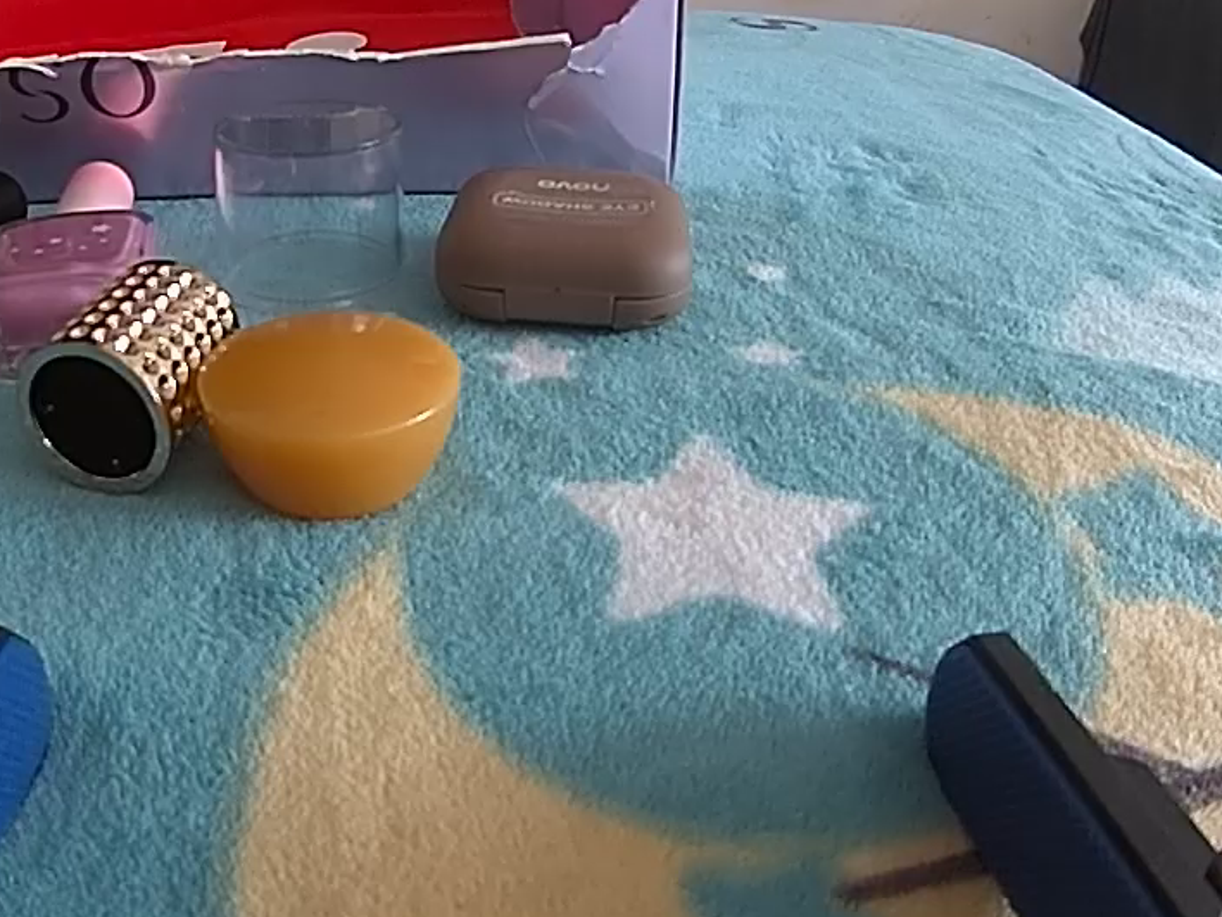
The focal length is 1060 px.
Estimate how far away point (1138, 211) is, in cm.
26.9
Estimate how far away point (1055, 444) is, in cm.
15.6
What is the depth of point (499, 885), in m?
0.091
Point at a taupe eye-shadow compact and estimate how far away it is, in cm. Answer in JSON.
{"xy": [566, 246], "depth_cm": 19.0}
